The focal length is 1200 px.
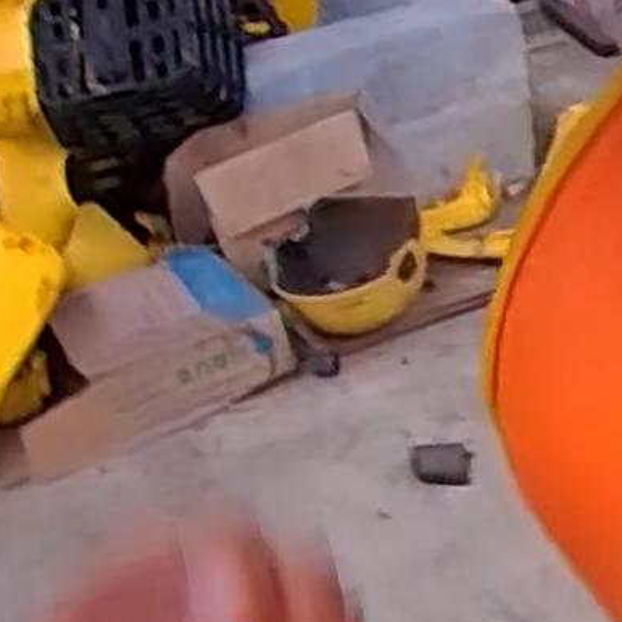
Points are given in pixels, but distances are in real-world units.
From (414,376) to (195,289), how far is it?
0.35m

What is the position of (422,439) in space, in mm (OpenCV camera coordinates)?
(142, 162, 1522)

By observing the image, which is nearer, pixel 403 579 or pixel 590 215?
pixel 590 215

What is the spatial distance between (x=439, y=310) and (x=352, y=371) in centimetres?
19.8

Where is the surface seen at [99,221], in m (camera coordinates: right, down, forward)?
(-0.328, -0.140, 1.866)

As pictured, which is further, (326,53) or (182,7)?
(326,53)

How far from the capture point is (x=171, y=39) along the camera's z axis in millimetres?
1756

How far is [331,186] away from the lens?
1.82 meters

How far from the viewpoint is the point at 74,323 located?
1.77 m

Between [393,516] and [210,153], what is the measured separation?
2.162 feet

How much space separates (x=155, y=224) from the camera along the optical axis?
1.93 meters

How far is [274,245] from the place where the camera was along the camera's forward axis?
1.80 m

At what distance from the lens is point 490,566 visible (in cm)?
132.1

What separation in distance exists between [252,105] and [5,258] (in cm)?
49.2

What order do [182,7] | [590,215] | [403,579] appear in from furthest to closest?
[182,7] → [403,579] → [590,215]

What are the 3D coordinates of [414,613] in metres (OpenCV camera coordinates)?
(0.111, 0.320, 1.284)

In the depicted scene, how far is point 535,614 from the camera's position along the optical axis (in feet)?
4.12

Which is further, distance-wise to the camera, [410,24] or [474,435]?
[410,24]

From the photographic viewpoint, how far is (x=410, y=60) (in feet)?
6.47

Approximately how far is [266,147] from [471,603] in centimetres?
76.7

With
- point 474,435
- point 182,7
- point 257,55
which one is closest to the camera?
point 474,435

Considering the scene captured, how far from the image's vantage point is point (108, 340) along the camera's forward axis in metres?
1.73

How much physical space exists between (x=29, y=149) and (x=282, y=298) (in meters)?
0.44
